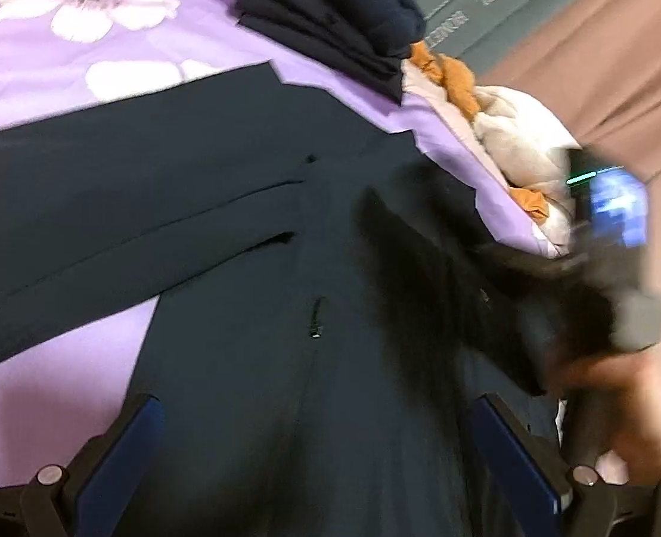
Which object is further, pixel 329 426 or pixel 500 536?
pixel 500 536

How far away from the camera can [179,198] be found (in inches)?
7.58

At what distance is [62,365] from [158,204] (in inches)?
3.81

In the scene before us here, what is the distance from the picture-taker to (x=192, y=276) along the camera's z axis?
19.2cm

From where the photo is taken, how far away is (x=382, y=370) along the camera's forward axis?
251 millimetres

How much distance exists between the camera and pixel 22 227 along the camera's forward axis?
0.127 m

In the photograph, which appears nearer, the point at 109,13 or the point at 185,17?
the point at 109,13

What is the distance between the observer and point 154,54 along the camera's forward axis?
0.279m

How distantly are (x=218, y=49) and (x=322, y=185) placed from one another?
215 mm

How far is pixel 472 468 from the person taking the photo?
25.5 cm

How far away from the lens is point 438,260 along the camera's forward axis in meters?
0.390

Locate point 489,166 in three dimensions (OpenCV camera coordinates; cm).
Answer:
(31.5, -20.7, 67.4)

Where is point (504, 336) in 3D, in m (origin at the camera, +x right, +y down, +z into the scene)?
(0.214, 0.080, 0.414)

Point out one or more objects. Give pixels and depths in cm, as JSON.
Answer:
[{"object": "dark jacket", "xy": [214, 273], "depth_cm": 20.3}]

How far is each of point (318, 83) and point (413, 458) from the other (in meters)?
0.448

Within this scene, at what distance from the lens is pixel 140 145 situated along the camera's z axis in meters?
0.191

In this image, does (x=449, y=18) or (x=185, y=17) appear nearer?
(x=185, y=17)

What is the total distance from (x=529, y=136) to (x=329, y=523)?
32.05 inches
